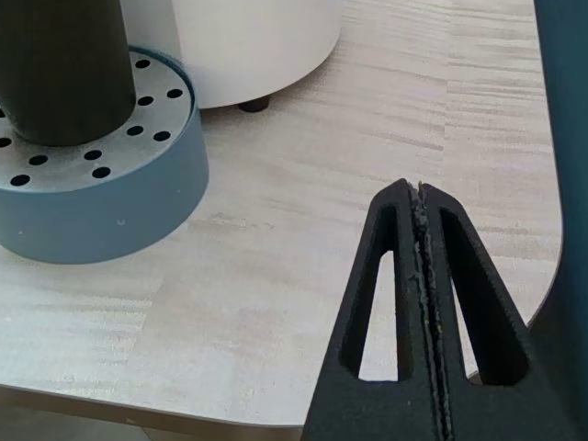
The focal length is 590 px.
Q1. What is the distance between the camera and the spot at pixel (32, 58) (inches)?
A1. 10.1

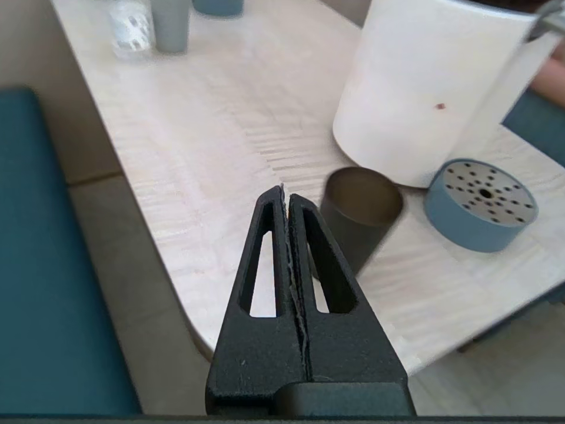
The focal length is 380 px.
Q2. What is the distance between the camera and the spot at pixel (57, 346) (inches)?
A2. 24.3

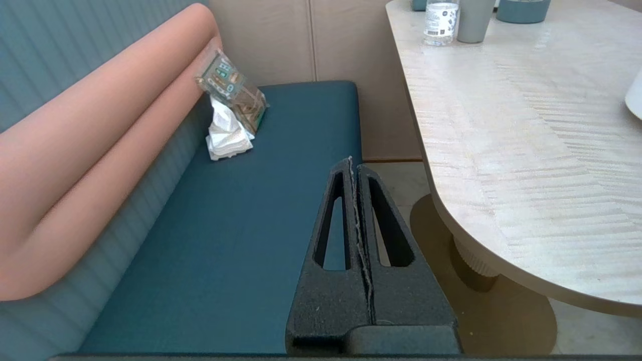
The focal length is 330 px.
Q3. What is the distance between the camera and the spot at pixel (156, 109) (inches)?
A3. 32.1

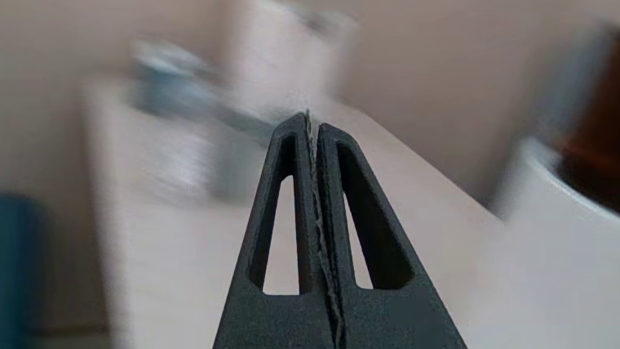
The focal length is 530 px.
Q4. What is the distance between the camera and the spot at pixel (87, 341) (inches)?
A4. 58.9

